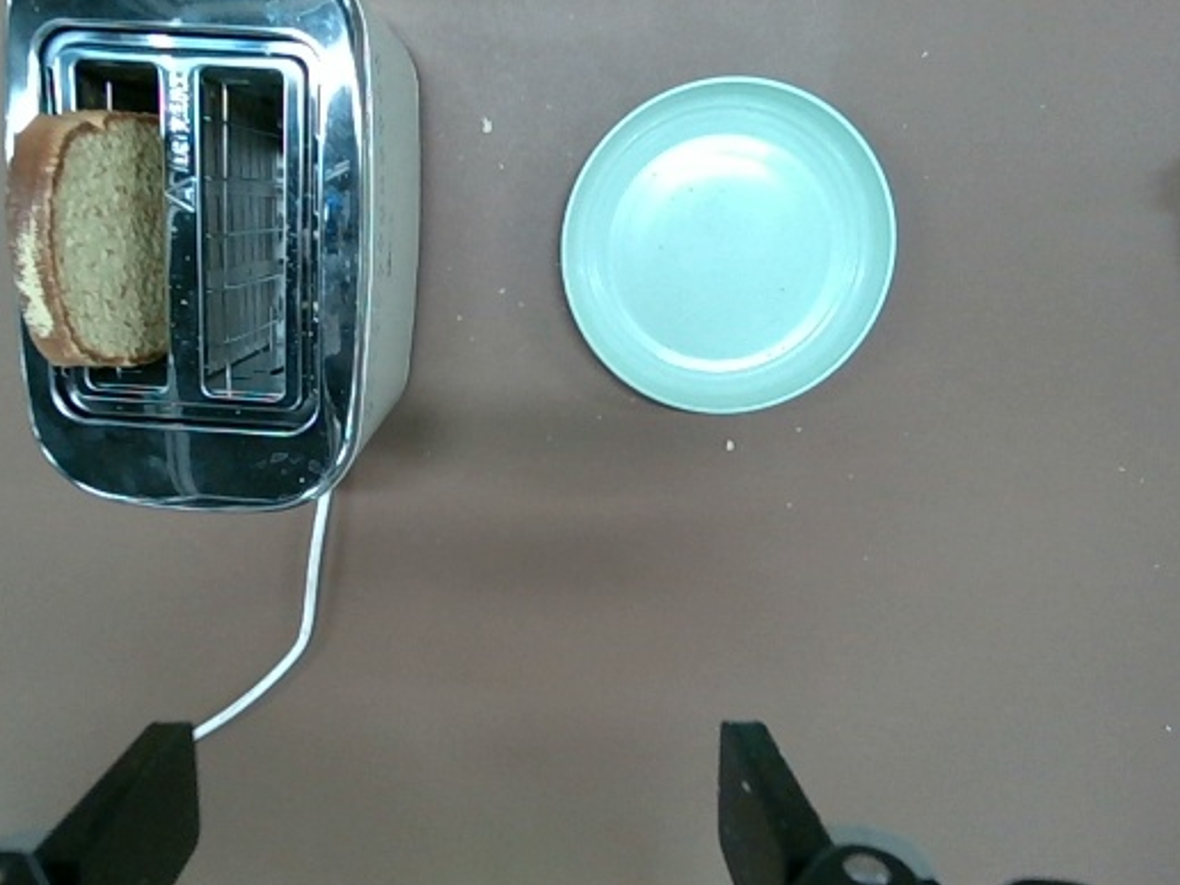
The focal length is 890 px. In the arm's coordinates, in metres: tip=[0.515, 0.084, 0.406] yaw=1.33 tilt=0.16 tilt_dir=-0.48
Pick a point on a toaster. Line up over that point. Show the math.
Toaster: pixel (378, 190)
Spot straight below the gripper: (525, 345)
Error right in the picture: about -0.058 m
Error up in the picture: about 0.099 m
Picture right, in the arm's axes = (cos(yaw), sin(yaw)) = (cos(1.33), sin(1.33)) = (0.238, 0.971)
Picture up, in the arm's axes = (-sin(yaw), cos(yaw)) = (-0.971, 0.238)
Move = error right * picture right + error up * picture up = -0.058 * (0.238, 0.971) + 0.099 * (-0.971, 0.238) = (-0.110, -0.033) m
Goal = tip + move = (0.515, 0.084) + (-0.110, -0.033) = (0.405, 0.051) m
Length of the move = sqrt((-0.110)^2 + (-0.033)^2) = 0.115 m
Lined up before moving (within 0.02 m)? 0.115 >= 0.02, so no
